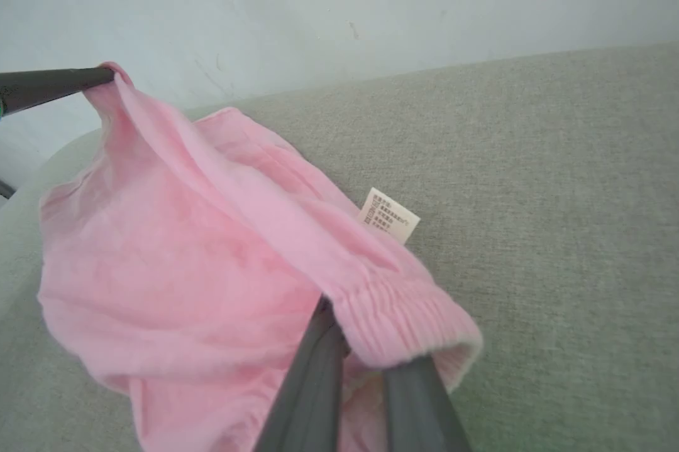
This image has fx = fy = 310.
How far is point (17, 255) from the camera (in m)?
0.27
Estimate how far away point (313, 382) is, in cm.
6.0
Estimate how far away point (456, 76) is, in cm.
24.4
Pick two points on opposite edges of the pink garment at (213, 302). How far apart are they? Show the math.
Real span ≈ 14.1 cm
Opposite edges: (129, 395), (326, 178)
Span in the image = √((326 − 129)² + (395 − 178)²) = 293 px
